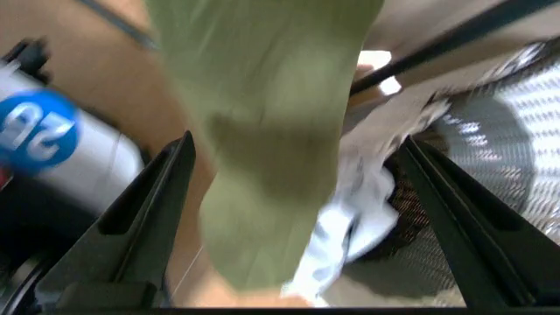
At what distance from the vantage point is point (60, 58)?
1.829ft

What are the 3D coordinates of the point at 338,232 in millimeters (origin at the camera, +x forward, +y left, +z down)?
(227, -47, 60)

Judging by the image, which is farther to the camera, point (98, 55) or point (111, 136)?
point (98, 55)

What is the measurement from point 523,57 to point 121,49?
2.144ft

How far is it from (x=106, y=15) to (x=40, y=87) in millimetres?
266

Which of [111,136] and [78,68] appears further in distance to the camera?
[78,68]

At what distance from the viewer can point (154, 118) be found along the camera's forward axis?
2.026ft

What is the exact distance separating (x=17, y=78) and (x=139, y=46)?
25.5 centimetres

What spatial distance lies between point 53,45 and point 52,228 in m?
0.389

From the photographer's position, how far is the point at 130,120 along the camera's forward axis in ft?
1.979

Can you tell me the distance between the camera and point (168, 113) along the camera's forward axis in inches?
24.56

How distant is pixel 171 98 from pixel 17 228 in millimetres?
354

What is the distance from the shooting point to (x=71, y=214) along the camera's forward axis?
14.99 inches

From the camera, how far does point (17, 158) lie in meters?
0.362

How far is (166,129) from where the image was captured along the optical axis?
62.6cm

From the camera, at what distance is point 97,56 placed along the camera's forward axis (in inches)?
22.55

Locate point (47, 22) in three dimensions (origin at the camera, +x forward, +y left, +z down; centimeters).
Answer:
(54.9, 45.3, -26.3)

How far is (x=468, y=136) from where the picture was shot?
1.934 ft

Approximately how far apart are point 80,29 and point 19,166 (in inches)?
13.39

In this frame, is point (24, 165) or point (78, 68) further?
point (78, 68)

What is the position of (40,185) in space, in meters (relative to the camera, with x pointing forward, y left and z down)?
(0.370, 0.315, 0.039)
